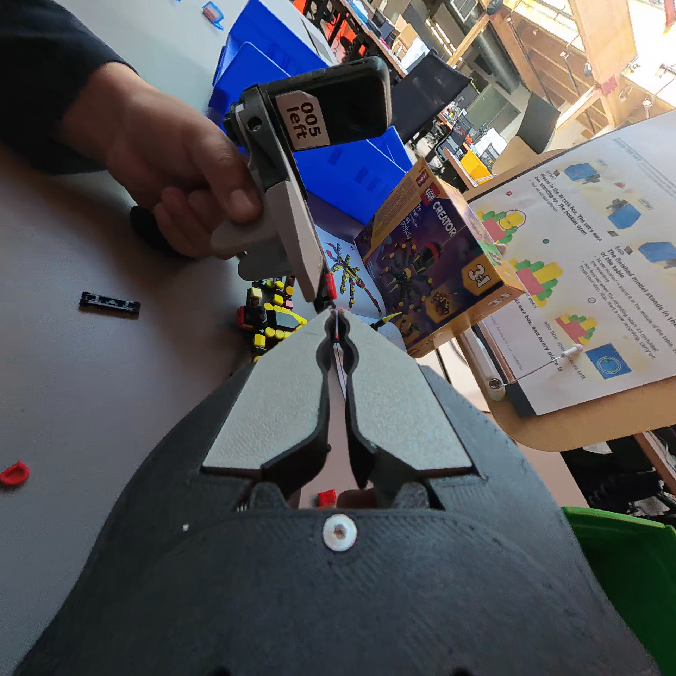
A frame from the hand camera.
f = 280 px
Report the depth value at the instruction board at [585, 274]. 31.3 cm.
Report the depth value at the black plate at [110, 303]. 17.5 cm.
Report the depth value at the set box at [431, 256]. 31.2 cm.
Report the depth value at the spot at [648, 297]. 28.5 cm.
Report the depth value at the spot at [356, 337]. 11.1 cm.
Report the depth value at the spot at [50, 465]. 12.9 cm.
